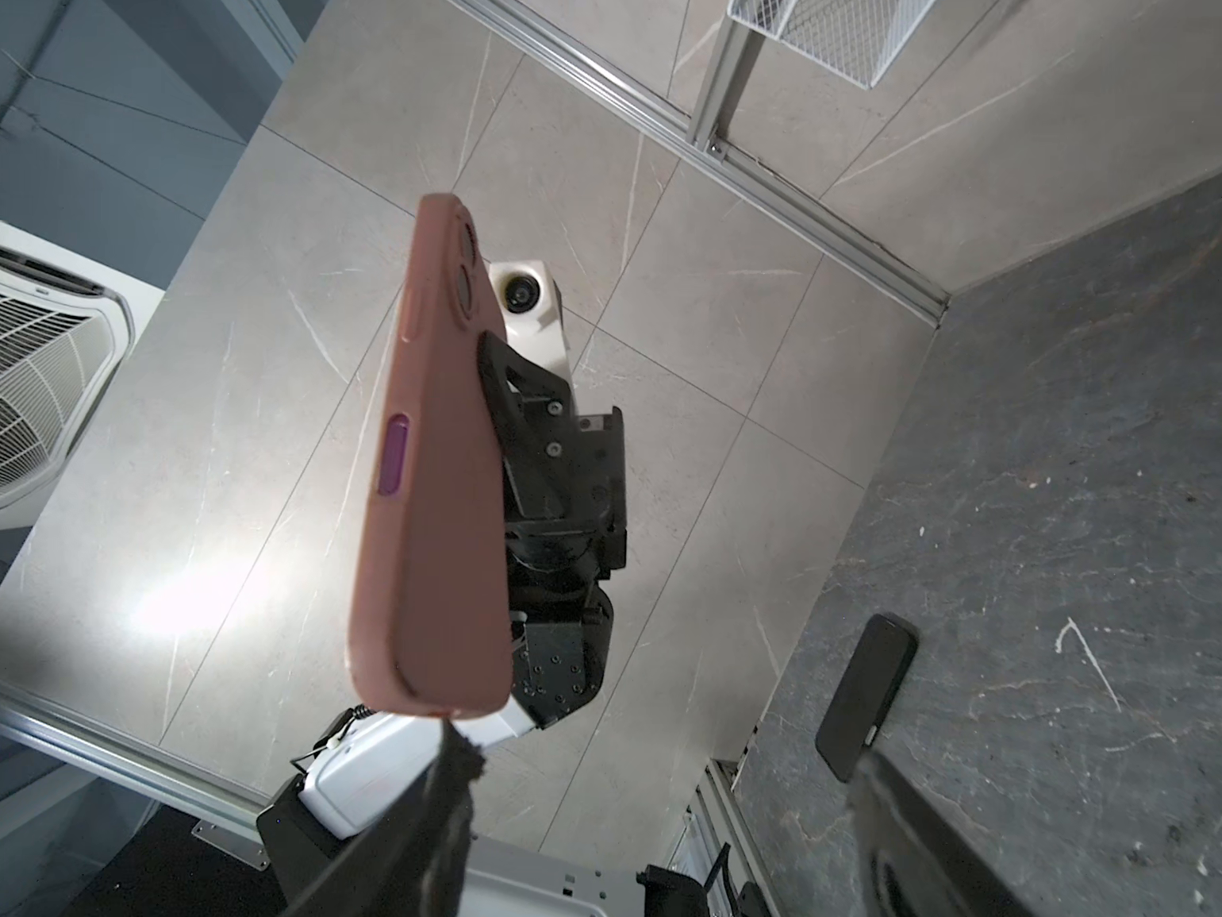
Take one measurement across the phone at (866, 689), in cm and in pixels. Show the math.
Real size: about 15.3 cm
Opposite edges: (830, 768), (899, 620)
Size in pixels = sqrt((899 - 830)^2 + (768 - 620)^2) = 163 px
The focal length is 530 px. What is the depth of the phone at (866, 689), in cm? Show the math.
Depth = focal length * real size / size in pixels = 530 * 15.3 / 163 = 49.7 cm
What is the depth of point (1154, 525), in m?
0.357
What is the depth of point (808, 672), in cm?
65.3
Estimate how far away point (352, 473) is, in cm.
71.5
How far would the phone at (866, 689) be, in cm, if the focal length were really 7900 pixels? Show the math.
Depth = focal length * real size / size in pixels = 7900 * 15.3 / 163 = 741.5 cm
